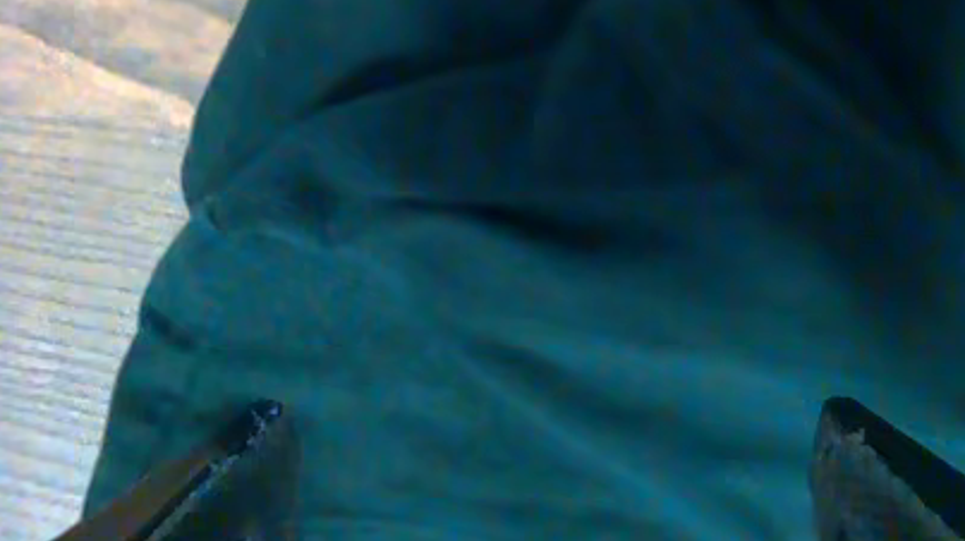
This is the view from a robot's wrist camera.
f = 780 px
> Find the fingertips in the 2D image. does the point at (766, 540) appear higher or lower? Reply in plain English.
In the 2D image, the point at (766, 540) appears lower than the fingertips.
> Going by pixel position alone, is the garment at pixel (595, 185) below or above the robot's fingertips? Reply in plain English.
In the picture, the garment at pixel (595, 185) is above the robot's fingertips.
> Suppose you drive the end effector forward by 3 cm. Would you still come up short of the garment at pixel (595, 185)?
yes
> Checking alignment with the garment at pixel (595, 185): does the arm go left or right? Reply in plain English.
Aligning the TCP with the garment at pixel (595, 185) requires a shift to the right.
